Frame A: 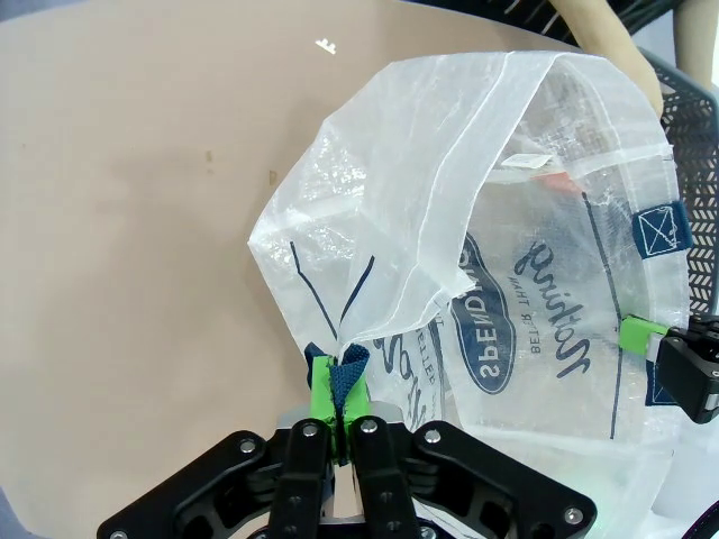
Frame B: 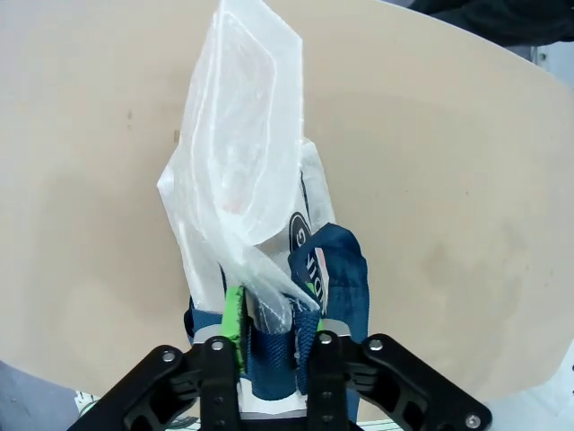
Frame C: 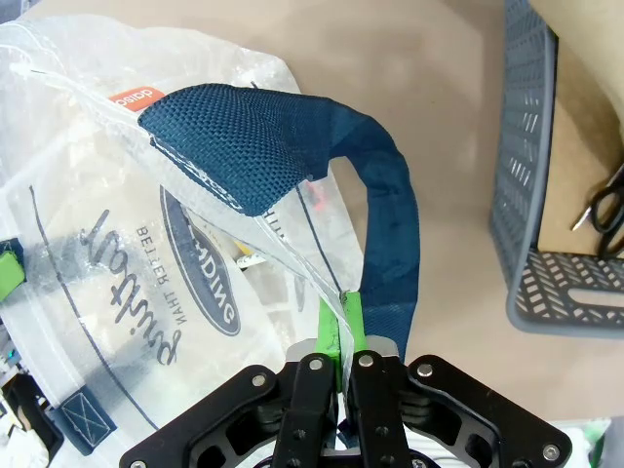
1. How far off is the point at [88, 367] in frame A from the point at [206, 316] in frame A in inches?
5
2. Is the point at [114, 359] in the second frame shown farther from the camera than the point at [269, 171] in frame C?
yes
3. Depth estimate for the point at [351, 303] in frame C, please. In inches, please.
6
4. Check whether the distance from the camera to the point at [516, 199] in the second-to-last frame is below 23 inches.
yes
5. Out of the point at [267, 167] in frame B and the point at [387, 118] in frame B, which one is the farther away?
point at [387, 118] in frame B
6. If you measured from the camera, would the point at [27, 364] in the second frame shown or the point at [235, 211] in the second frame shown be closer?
point at [235, 211] in the second frame shown
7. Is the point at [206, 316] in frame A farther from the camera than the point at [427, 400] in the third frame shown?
yes
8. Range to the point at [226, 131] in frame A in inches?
13
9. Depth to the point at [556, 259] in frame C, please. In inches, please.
10
